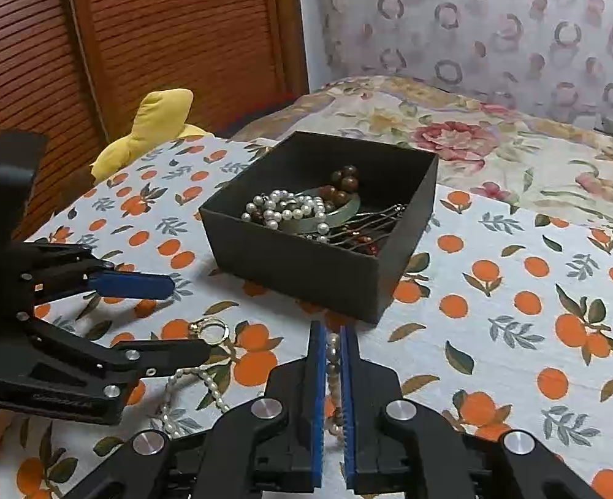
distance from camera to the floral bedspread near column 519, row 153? 36.8 in
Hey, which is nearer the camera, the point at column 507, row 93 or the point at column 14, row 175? the point at column 14, row 175
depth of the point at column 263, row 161 11.6 in
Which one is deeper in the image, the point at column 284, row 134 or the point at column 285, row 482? the point at column 284, row 134
